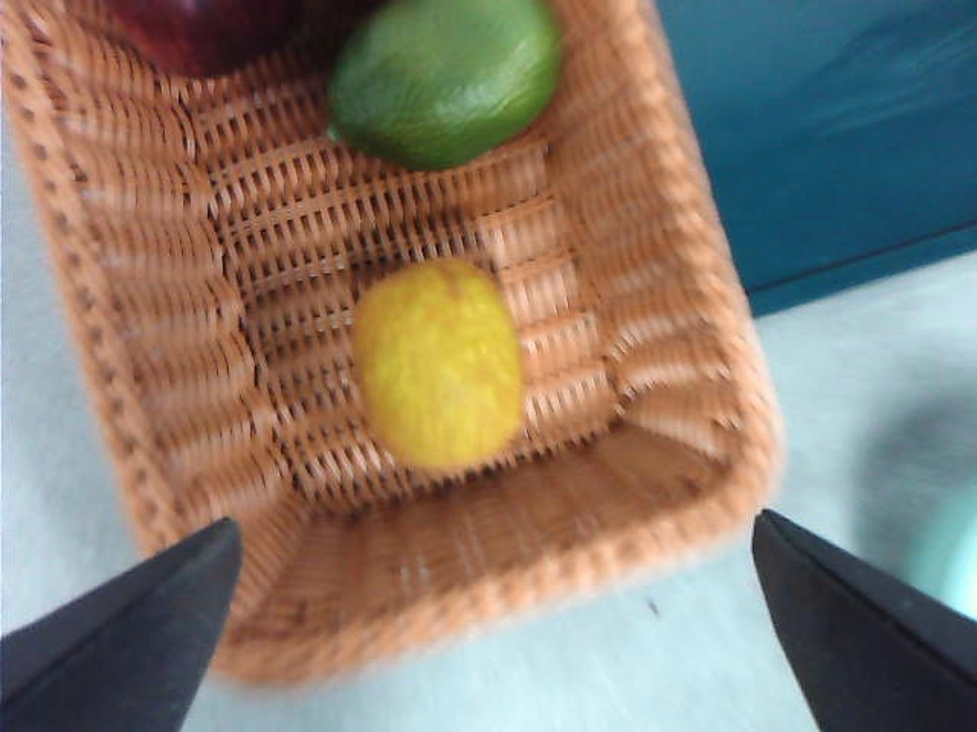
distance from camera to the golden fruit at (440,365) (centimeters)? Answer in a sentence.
Relative to the camera, the golden fruit at (440,365) sits at a depth of 22.3 centimeters.
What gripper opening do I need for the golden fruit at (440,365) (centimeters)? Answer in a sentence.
The width of the golden fruit at (440,365) is 5.4 centimeters.
